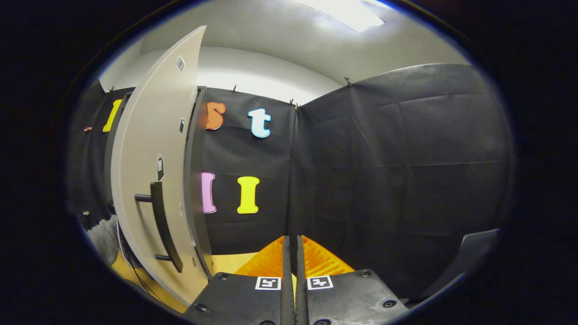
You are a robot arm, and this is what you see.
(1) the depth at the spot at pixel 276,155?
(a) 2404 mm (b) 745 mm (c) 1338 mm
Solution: c
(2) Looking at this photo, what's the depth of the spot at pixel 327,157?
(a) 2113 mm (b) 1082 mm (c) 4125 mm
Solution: b
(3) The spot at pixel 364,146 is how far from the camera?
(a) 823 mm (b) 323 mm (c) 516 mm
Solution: a
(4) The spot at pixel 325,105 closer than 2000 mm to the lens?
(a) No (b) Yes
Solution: b
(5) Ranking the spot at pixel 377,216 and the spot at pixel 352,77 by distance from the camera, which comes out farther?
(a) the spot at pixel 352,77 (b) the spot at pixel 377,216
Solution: a
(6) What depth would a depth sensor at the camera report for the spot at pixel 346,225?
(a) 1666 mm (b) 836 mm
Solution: b
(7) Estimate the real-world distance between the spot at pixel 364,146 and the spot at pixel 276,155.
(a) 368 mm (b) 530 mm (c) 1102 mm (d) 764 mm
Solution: d
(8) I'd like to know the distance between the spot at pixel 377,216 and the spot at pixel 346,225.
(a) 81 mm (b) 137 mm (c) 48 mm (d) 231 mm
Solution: d
